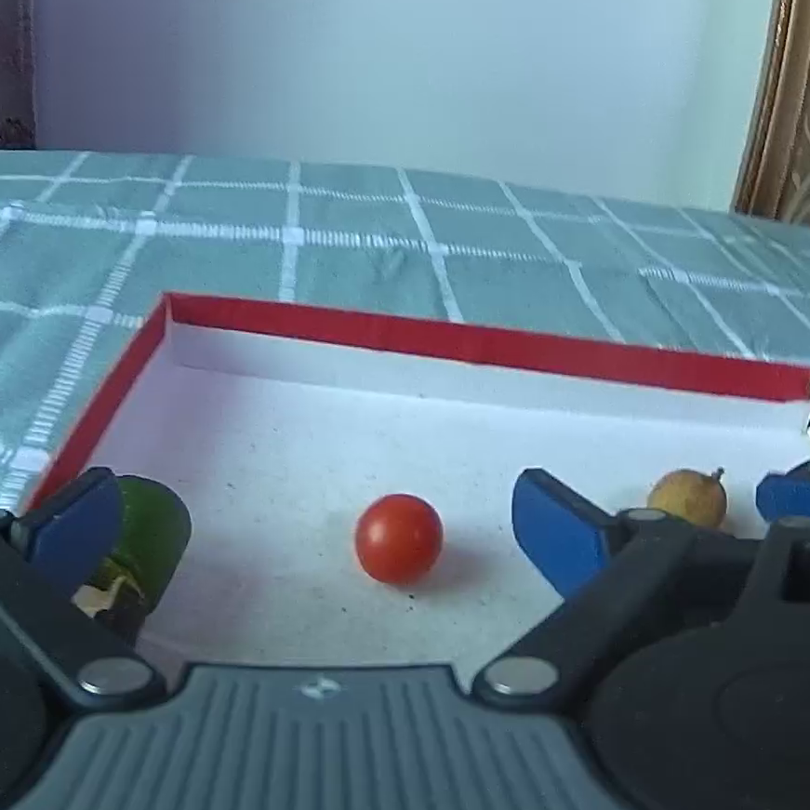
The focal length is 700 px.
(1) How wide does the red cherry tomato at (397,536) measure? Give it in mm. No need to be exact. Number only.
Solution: 25
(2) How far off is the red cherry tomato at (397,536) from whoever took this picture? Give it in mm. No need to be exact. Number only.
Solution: 190
